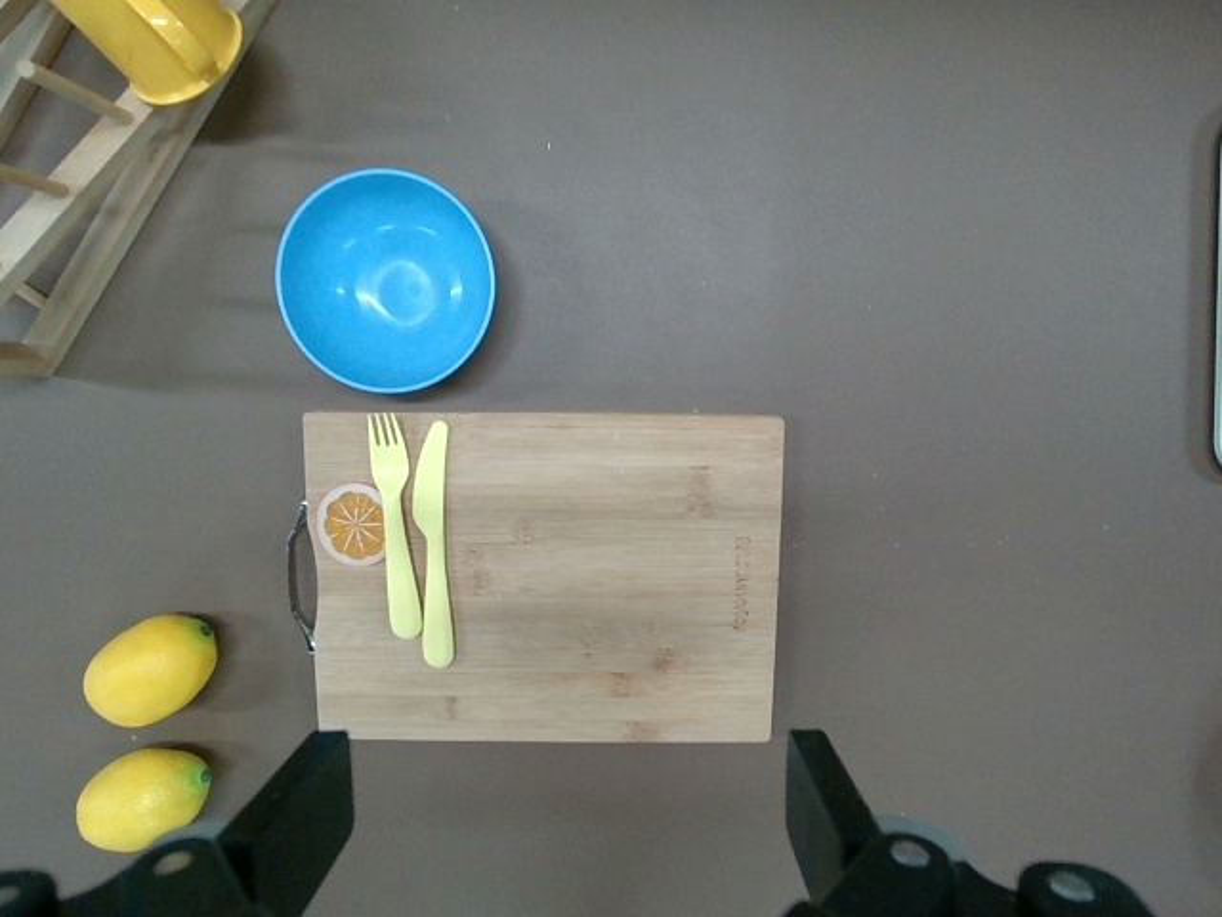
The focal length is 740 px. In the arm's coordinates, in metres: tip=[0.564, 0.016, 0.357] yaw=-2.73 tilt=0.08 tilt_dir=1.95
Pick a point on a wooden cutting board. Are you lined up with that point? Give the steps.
Wooden cutting board: pixel (613, 545)
Where the gripper would land: (603, 473)
Error right in the picture: about 0.006 m
Error up in the picture: about -0.051 m
Picture right, in the arm's axes = (cos(yaw), sin(yaw)) = (cos(-2.73), sin(-2.73)) = (-0.916, -0.400)
Picture up, in the arm's axes = (-sin(yaw), cos(yaw)) = (0.400, -0.916)
Move = error right * picture right + error up * picture up = 0.006 * (-0.916, -0.400) + (-0.051) * (0.400, -0.916) = (-0.026, 0.044) m
Goal = tip + move = (0.564, 0.016) + (-0.026, 0.044) = (0.538, 0.060) m
Length of the move = sqrt((-0.026)^2 + 0.044^2) = 0.051 m
Lined up (within 0.02 m)? 0.051 >= 0.02, so no
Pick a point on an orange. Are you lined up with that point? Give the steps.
Orange: pixel (350, 511)
Where the gripper would land: (603, 473)
Error right in the picture: about -0.173 m
Error up in the picture: about -0.021 m
Picture right, in the arm's axes = (cos(yaw), sin(yaw)) = (cos(-2.73), sin(-2.73)) = (-0.916, -0.400)
Picture up, in the arm's axes = (-sin(yaw), cos(yaw)) = (0.400, -0.916)
Move = error right * picture right + error up * picture up = -0.173 * (-0.916, -0.400) + (-0.021) * (0.400, -0.916) = (0.150, 0.088) m
Goal = tip + move = (0.564, 0.016) + (0.150, 0.088) = (0.714, 0.104) m
Length of the move = sqrt(0.150^2 + 0.088^2) = 0.174 m
Lined up (within 0.02 m)? 0.174 >= 0.02, so no
